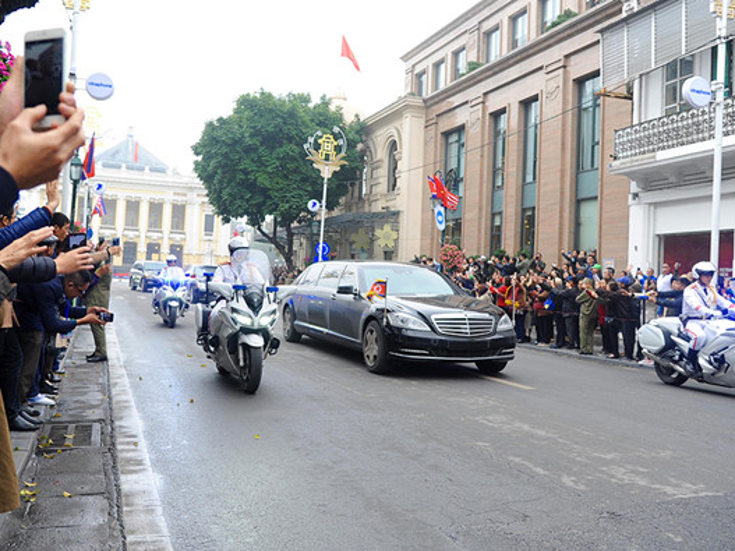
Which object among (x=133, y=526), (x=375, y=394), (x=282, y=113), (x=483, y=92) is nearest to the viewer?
(x=133, y=526)

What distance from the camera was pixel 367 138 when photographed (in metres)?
43.1

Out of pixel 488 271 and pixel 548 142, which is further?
pixel 548 142

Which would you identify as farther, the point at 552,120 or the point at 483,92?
the point at 483,92

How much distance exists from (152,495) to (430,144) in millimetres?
33426

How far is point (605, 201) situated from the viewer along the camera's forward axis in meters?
22.9

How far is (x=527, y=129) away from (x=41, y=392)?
24.6m

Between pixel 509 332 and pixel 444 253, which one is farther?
pixel 444 253

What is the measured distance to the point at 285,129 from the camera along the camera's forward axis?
4087cm

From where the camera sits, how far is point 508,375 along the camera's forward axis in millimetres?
10426

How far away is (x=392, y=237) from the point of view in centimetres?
3710

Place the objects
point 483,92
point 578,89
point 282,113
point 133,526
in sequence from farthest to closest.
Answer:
point 282,113 > point 483,92 > point 578,89 > point 133,526

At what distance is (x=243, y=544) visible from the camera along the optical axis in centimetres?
372

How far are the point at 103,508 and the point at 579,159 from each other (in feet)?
77.6

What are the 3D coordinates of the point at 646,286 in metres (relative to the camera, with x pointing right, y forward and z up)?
(6.08, 15.40, -0.24)

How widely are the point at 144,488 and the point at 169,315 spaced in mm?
12934

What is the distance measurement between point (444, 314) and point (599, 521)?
19.2 ft

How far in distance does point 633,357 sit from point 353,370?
6567 mm

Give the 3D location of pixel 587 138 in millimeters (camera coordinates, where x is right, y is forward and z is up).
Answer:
(7768, 24873, 4824)

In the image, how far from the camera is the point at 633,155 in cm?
2007

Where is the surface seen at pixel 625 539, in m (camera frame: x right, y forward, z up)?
(1.41, 3.85, -1.44)

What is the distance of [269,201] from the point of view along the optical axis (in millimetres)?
41315

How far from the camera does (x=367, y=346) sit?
10612mm
